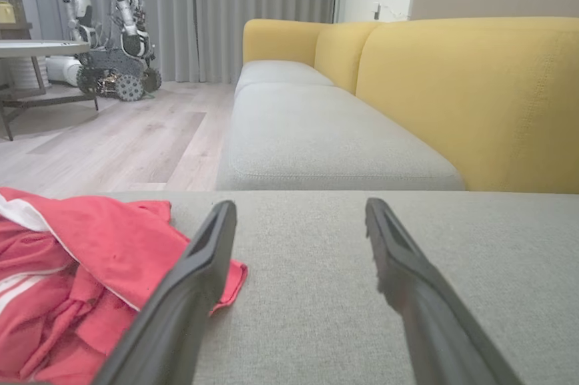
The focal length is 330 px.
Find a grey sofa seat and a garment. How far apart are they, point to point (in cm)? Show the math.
Grey sofa seat: at (311, 141), depth ≈ 77.6 cm
Garment: at (33, 294), depth ≈ 23.2 cm
Difference across the image ≈ 28.9 cm
Depth difference = 77.6 - 23.2 = 54.4 cm
Straight-line distance = √(difference across the image² + depth difference²) = √(28.9² + 54.4²) = 61.6 cm
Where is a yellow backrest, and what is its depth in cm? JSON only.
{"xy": [515, 91], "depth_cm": 66.1}
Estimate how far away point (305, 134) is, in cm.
81.4
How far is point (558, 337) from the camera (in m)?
0.27
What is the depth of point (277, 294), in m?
0.30
